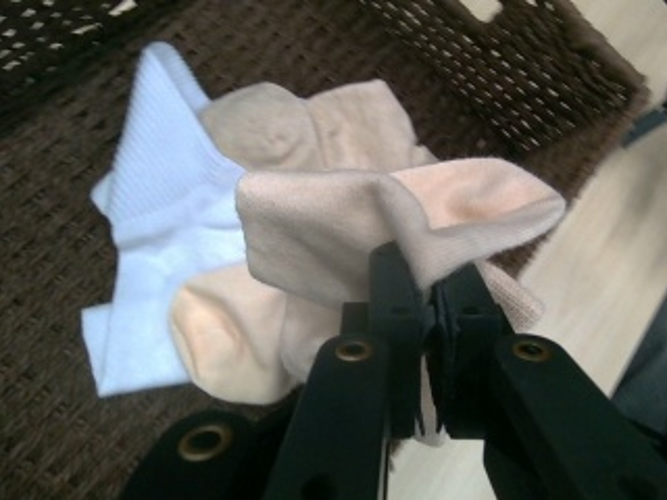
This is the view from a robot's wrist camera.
[INFO] distance from point column 411, row 111 to point column 576, row 276 (m): 0.182
[INFO] depth order point column 411, row 111 vs point column 221, row 255 - farther: point column 411, row 111
[INFO] point column 132, row 340 observed depth (m): 0.248
[INFO] point column 593, row 163 camera depth (m): 0.215
[INFO] Euclidean distance point column 593, row 163 to point column 265, row 394 (m): 0.208
